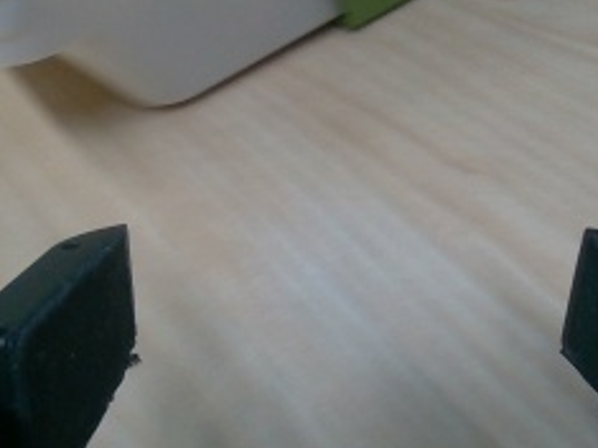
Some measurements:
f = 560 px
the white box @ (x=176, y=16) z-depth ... 0.16 metres.
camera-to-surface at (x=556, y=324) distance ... 0.13 metres.
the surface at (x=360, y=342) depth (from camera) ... 0.13 metres.
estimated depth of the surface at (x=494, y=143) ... 0.17 metres.
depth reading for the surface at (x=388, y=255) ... 0.15 metres.
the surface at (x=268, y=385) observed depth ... 0.13 metres.
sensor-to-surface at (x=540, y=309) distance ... 0.14 metres.
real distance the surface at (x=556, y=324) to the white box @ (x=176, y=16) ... 0.13 metres.
